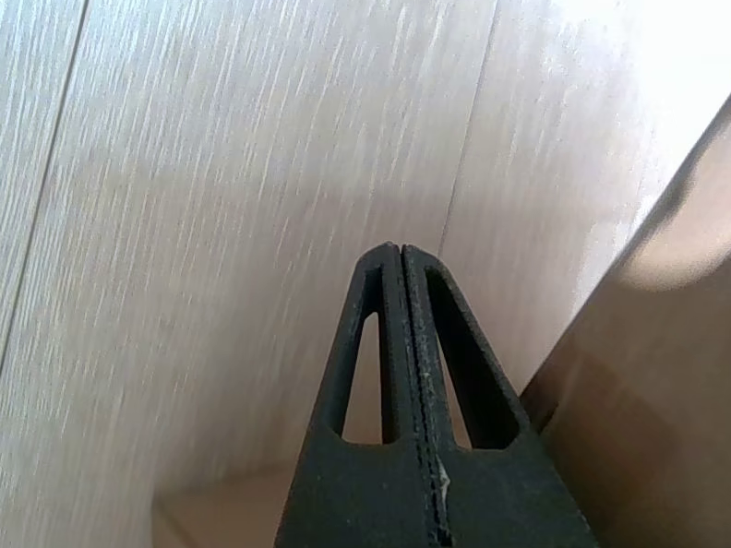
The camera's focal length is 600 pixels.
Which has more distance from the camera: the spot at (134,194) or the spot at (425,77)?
the spot at (425,77)
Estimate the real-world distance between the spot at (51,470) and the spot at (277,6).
about 21.9 centimetres
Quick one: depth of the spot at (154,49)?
about 22.8 centimetres
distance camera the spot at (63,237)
about 22.2 centimetres
